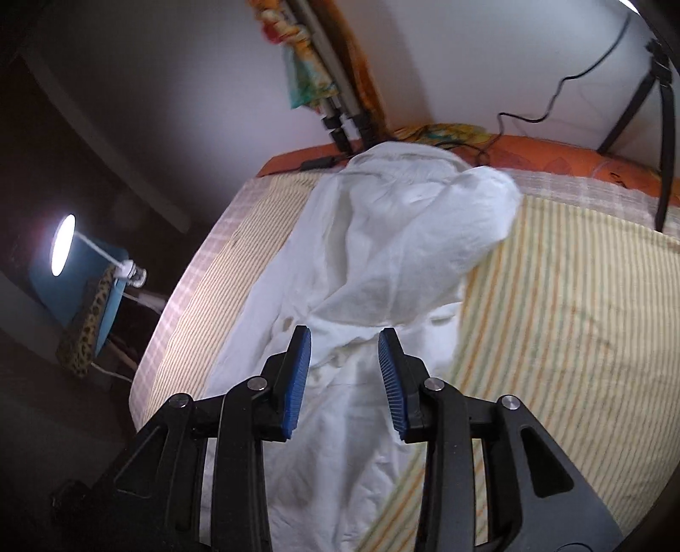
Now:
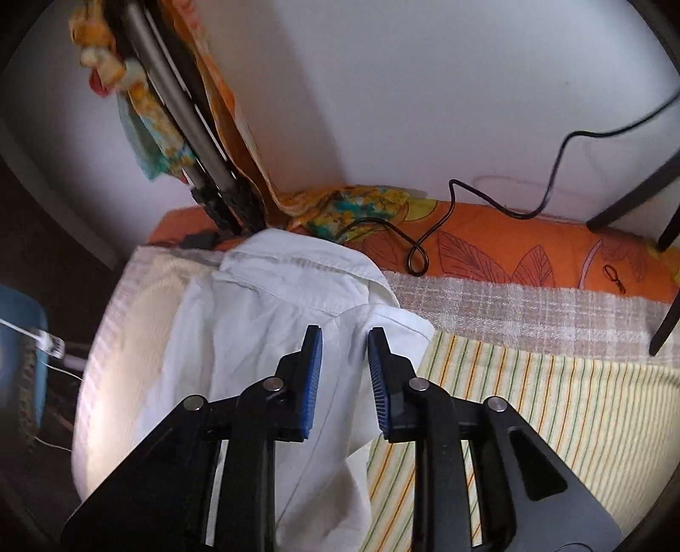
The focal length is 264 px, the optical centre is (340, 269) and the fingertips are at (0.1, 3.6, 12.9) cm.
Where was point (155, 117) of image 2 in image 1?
[312, 62]
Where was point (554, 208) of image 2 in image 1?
[571, 138]
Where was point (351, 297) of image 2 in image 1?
[447, 170]
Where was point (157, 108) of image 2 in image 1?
[315, 56]
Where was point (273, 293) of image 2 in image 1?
[392, 174]
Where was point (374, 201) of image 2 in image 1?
[452, 133]
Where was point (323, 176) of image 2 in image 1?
[417, 117]
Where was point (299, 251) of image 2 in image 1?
[408, 151]
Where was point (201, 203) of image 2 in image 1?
[329, 129]
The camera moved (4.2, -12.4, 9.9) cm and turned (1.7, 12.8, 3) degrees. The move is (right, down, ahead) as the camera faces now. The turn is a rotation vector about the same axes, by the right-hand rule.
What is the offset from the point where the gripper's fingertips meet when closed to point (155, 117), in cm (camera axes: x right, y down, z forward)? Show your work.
Match in image 1: (312, 62)
Lens distortion: too large to triangulate
Estimated depth ≈ 14.1 cm
Right of the camera ≈ -14.5 cm
Down from the camera ≈ -11.9 cm
Offset = (right, down, depth) - fingertips = (-14.5, -11.9, 14.1) - (0.1, 3.6, 12.9) = (-14.6, -15.5, 1.2) cm
Between the fingers? no
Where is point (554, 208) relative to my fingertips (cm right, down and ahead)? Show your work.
Match in image 1: (571, 138)
Lens distortion: too large to triangulate
Estimated depth ≈ 17.5 cm
Right of the camera ≈ 19.5 cm
Down from the camera ≈ -5.6 cm
Offset = (right, down, depth) - fingertips = (19.5, -5.6, 17.5) - (0.1, 3.6, 12.9) = (19.4, -9.2, 4.6) cm
Between the fingers? no
